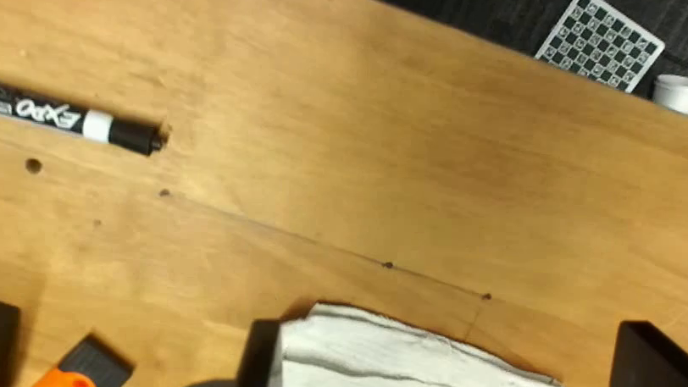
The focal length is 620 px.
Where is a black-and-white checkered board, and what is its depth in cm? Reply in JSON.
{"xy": [601, 41], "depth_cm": 125.4}
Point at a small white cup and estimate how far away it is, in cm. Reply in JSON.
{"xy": [679, 94], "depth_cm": 125.4}
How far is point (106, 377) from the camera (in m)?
0.411
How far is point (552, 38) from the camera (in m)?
1.252
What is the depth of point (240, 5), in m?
0.342
